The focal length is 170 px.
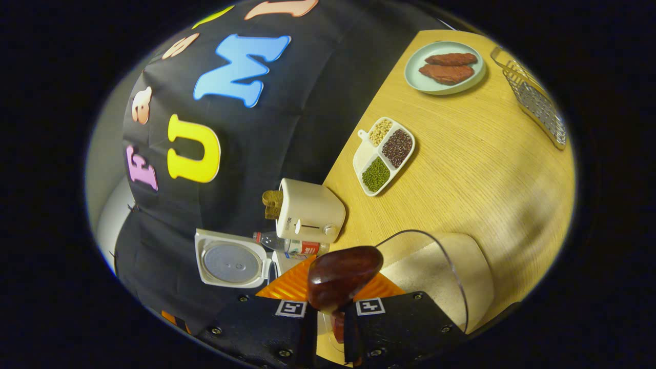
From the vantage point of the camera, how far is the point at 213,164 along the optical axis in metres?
0.546

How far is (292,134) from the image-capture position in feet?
1.778

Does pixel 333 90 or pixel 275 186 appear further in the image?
pixel 275 186

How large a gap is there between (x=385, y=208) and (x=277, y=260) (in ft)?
0.921

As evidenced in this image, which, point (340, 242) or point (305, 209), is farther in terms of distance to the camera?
point (340, 242)

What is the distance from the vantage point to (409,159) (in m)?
0.268

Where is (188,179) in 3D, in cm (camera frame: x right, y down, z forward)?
(-64.9, -4.7, 55.4)

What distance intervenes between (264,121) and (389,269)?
0.588m

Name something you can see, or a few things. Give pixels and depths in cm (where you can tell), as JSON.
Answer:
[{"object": "wooden table", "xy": [487, 169]}, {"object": "small bottle", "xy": [292, 246], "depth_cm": 39.5}, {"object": "dark wooden spoon", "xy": [343, 277], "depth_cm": 6.0}, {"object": "white toaster", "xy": [310, 210], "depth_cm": 35.1}, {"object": "wire basket", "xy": [538, 100]}]

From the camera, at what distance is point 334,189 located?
520 millimetres

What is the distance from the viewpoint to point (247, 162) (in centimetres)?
57.6

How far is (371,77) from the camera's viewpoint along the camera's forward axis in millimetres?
429

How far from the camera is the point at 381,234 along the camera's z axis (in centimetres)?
28.5

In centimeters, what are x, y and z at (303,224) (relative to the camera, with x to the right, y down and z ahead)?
(-5.7, 9.2, 35.1)

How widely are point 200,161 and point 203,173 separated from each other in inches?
2.54

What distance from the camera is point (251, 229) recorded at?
29.63 inches

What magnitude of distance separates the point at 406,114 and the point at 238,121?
532mm

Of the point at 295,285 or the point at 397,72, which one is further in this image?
the point at 397,72
